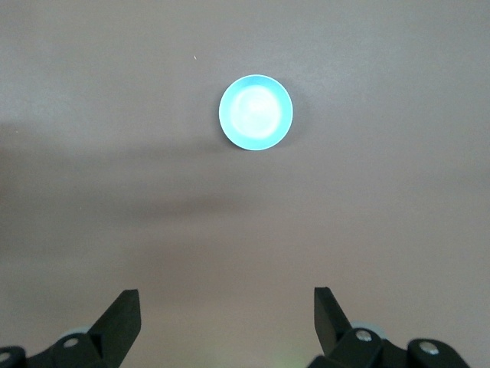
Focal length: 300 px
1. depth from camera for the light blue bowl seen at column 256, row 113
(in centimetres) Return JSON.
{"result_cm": 51}
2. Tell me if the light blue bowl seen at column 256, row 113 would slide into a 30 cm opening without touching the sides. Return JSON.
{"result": true}
